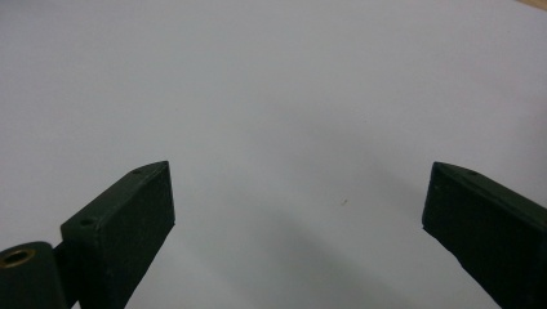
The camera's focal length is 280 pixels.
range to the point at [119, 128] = 17.9 cm
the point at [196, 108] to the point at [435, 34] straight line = 23.2 cm
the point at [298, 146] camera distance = 18.0 cm
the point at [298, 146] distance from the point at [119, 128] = 11.6 cm
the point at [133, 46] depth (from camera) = 22.5 cm
